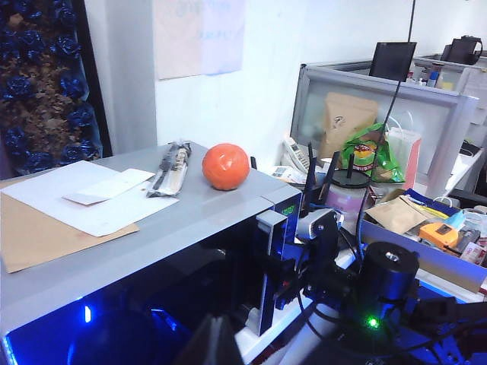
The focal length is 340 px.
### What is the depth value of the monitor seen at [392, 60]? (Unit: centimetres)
162.7 centimetres

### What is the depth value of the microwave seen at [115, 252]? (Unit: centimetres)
40.0 centimetres

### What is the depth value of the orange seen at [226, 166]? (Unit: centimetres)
52.7 centimetres

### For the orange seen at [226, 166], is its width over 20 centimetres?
no

